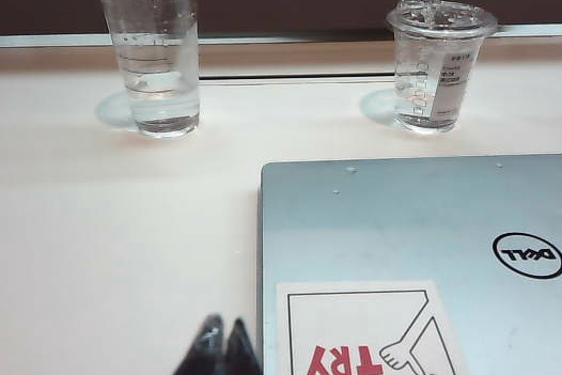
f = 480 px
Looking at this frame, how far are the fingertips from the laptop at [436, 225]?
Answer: roughly 0.258 m
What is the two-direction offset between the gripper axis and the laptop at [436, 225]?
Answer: right: 0.115 m, down: 0.127 m
